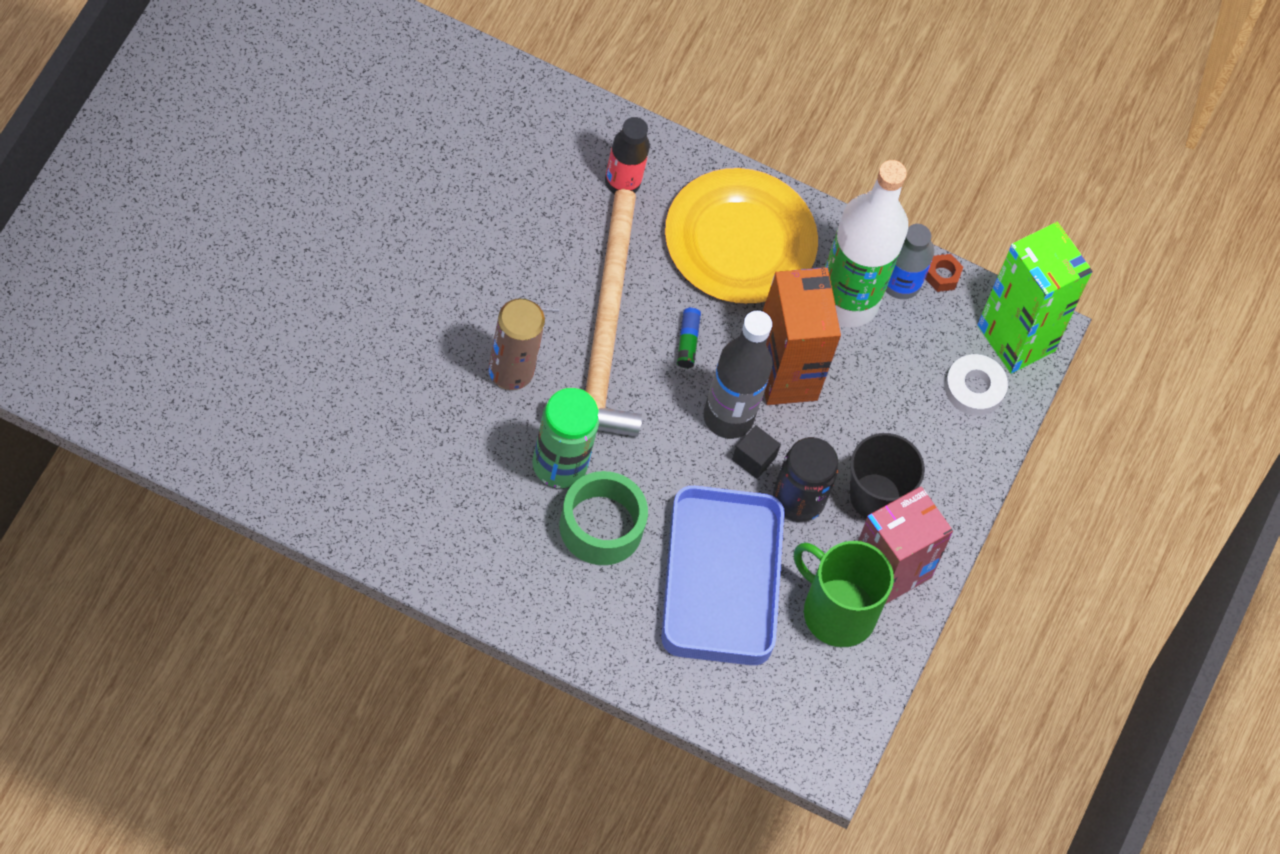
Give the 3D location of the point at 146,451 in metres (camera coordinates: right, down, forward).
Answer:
(-0.558, 0.028, 4.547)

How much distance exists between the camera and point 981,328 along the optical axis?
15.555ft

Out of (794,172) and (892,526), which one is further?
(794,172)

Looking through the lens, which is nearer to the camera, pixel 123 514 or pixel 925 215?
pixel 123 514

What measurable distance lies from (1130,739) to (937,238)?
0.928 metres

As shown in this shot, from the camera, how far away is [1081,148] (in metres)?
5.811

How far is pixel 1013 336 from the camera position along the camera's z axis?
467.3cm

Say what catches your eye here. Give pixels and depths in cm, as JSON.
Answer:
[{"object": "jar", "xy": [566, 437], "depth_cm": 447.3}]

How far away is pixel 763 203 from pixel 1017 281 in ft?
1.155

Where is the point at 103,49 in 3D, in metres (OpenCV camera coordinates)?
(-0.628, -0.442, 4.708)

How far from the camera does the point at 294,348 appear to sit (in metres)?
4.627

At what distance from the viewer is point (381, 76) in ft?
15.753

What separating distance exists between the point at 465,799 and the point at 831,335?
1.034 meters

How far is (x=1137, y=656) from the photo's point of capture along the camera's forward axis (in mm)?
5463

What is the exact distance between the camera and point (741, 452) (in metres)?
4.601

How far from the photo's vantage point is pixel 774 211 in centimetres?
477.8

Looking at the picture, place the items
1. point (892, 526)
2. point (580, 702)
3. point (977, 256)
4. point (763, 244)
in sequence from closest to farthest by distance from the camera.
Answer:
point (892, 526) < point (763, 244) < point (580, 702) < point (977, 256)

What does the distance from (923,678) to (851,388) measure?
82.5cm
